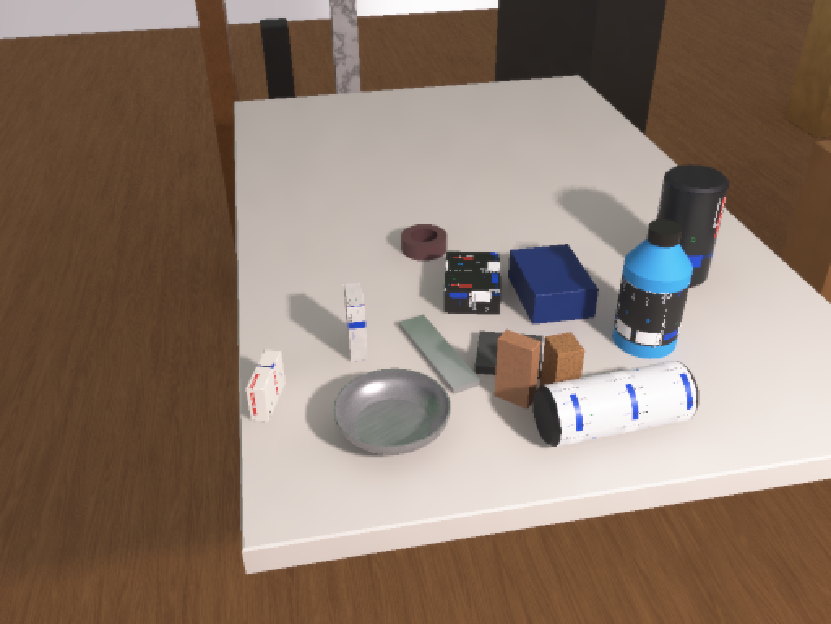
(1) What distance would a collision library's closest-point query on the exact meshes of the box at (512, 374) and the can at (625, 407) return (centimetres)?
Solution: 1.3 centimetres.
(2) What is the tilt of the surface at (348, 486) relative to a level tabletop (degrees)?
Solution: 0°.
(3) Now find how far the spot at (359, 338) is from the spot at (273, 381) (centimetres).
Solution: 9.6 centimetres.
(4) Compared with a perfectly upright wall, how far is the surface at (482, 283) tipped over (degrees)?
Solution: 88°.
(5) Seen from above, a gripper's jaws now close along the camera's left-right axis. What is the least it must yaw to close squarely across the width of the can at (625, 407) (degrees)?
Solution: 76°.
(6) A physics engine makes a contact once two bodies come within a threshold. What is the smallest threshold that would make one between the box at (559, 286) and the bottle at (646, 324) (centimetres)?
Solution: 2.6 centimetres.
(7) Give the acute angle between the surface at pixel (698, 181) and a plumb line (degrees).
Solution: 89°.
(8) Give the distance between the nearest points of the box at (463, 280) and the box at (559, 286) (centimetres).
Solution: 1.1 centimetres.
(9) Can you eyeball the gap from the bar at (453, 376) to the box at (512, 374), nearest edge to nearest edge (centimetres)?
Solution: 1.9 centimetres.
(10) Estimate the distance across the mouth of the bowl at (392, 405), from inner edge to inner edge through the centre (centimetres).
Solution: 9.8 centimetres.
